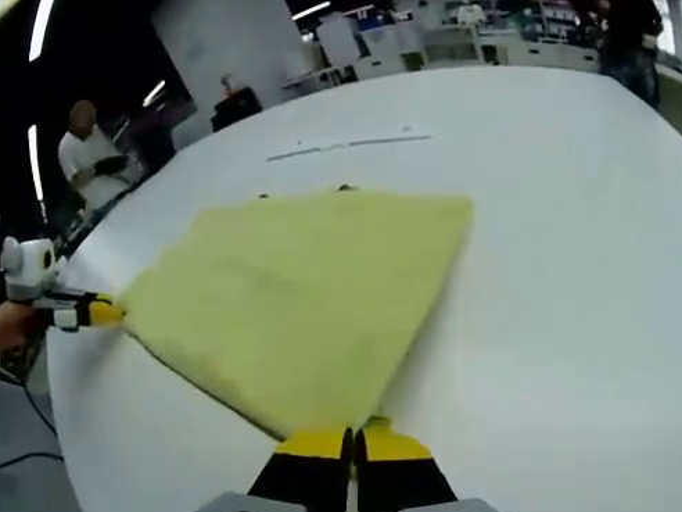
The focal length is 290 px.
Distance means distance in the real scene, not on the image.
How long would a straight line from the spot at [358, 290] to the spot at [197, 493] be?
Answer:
16.3 cm
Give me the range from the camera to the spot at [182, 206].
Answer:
53.4 cm
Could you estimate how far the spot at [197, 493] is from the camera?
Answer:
11.7 cm
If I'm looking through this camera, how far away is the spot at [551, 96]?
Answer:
36.8 cm
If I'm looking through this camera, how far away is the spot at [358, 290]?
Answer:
17.6 cm
